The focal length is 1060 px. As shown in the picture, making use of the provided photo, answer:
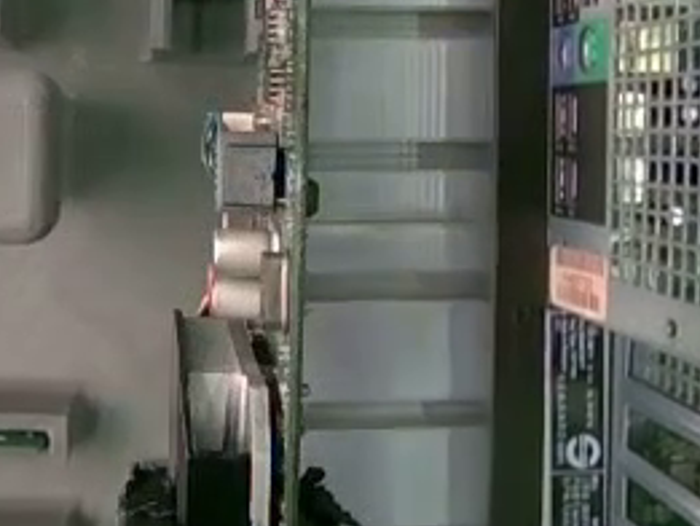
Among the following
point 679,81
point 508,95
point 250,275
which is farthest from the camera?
point 508,95

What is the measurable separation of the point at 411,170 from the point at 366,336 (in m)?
0.053

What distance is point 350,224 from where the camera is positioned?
326 millimetres

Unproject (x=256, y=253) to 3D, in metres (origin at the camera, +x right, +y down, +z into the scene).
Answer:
(-0.013, -0.001, 0.147)

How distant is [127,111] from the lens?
305 millimetres

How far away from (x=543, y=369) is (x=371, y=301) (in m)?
0.053

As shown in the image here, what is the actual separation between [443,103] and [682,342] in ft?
0.370

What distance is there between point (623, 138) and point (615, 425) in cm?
9.7

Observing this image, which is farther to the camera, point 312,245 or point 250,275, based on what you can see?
point 312,245

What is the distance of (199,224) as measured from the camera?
1.028ft

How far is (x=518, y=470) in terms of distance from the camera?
0.328 meters

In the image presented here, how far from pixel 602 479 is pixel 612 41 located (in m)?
0.131

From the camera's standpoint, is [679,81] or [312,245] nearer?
[679,81]

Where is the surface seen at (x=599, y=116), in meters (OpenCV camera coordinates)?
(0.063, -0.038, 0.283)

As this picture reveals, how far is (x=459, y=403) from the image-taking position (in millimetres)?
338

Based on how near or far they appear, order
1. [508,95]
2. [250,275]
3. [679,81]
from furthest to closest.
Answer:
[508,95] → [679,81] → [250,275]

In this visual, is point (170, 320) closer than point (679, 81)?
No

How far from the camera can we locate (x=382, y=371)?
1.093 feet

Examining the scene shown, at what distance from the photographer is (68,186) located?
0.305 meters

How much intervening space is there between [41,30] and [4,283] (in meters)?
0.076

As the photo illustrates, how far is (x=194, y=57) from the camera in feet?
0.998

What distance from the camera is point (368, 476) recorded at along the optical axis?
0.336 metres

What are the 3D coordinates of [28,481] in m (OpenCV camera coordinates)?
(-0.096, 0.066, 0.311)
